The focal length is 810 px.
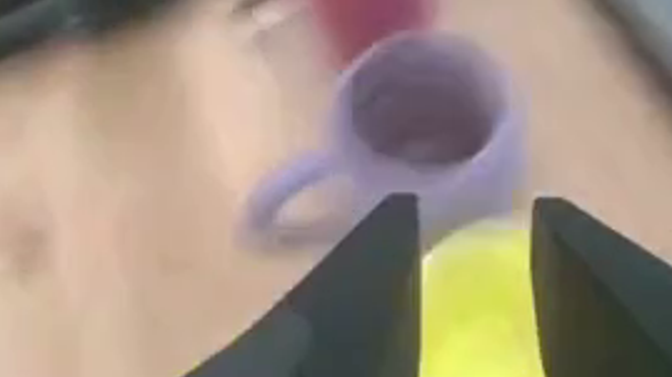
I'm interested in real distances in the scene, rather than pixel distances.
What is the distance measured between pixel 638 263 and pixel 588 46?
42.2cm

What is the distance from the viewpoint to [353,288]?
0.080 metres

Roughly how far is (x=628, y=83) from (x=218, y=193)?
0.828 feet

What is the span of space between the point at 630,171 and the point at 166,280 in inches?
10.63

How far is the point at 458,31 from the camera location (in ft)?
1.637

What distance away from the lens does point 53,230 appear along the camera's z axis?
0.511 m

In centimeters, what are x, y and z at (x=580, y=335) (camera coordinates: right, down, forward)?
(2.6, 1.5, 8.4)

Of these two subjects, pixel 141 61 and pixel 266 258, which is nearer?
pixel 266 258

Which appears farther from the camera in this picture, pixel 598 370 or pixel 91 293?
pixel 91 293

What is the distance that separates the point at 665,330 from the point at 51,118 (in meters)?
0.532

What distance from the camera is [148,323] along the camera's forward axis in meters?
0.469

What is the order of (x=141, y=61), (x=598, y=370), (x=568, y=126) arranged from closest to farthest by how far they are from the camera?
(x=598, y=370)
(x=568, y=126)
(x=141, y=61)

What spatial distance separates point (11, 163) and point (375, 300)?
51.1 centimetres

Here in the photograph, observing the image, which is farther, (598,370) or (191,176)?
(191,176)

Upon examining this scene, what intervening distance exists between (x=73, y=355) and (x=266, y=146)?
160 millimetres

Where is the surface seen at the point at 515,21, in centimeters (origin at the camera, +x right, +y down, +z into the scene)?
(11.4, -10.5, 49.6)

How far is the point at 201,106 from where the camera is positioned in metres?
0.528

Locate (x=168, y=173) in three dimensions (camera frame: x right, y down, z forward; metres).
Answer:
(-0.103, -0.010, 0.512)

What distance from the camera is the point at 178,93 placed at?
0.539m

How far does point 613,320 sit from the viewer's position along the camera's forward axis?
7.5 centimetres

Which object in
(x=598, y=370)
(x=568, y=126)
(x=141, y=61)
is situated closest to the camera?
(x=598, y=370)

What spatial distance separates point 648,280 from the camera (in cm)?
7.9

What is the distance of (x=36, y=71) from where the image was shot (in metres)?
0.571
